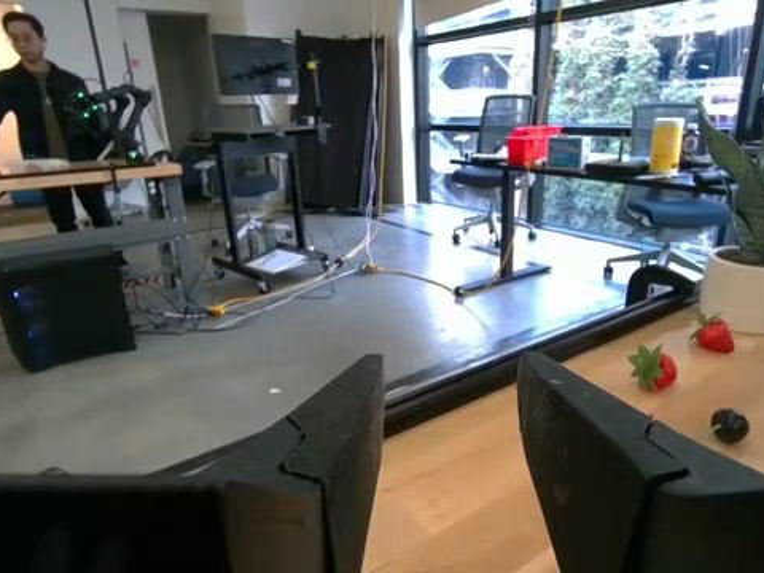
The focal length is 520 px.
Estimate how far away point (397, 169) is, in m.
4.883
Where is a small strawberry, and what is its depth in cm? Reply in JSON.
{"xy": [654, 371], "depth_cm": 44.8}
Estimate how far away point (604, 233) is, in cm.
359.7
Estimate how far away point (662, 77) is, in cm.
326.0
